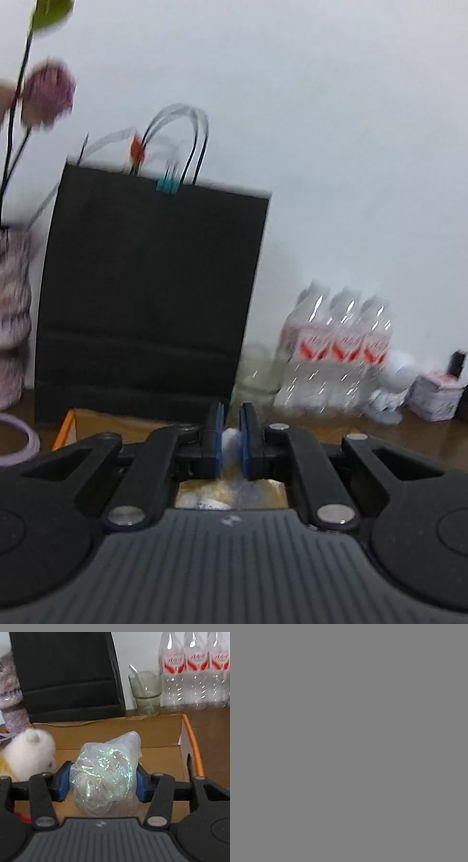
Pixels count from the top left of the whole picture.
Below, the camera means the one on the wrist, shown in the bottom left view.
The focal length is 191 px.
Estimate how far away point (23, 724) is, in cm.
54.2
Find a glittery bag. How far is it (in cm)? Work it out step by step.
Position in the image: (105, 773)
Opposite edges: (69, 774), (136, 774)
Apparent size = 136 - 69 = 67 px
Real size: about 4.1 cm
Distance = focal length * real size / apparent size = 191 * 4.1 / 67 = 11.7 cm
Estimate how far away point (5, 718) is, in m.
0.532
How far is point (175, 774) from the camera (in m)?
0.288
